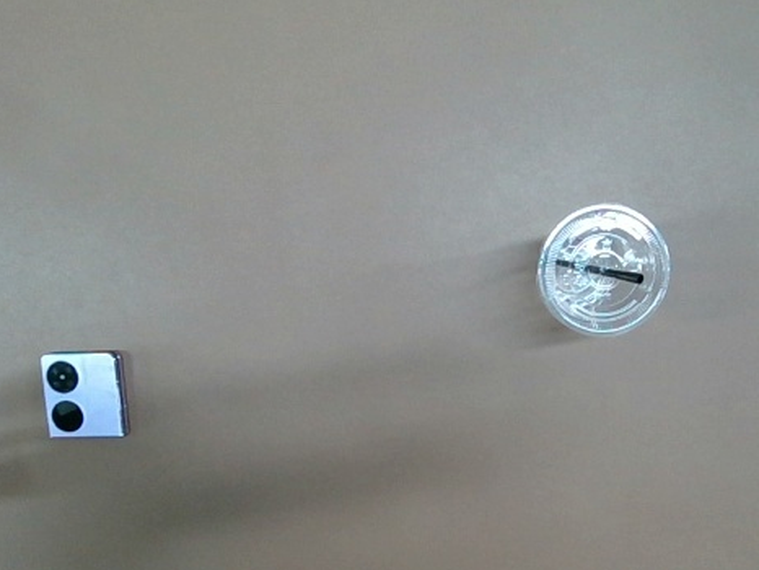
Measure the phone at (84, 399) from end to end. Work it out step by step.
True span ≈ 8.5 cm
Edge pixels: (84, 352), (84, 437)
Span in pixels = 437 - 352 = 85 px
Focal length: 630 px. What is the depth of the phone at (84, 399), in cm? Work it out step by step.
Distance = focal length · true span / span in pixels = 630 · 8.5 / 85 = 63.0 cm
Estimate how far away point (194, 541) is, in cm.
65.8
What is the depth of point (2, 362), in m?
0.63
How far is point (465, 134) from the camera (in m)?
0.59
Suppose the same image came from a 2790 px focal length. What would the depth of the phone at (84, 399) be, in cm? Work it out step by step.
Distance = focal length · true span / span in pixels = 2790 · 8.5 / 85 = 279.0 cm
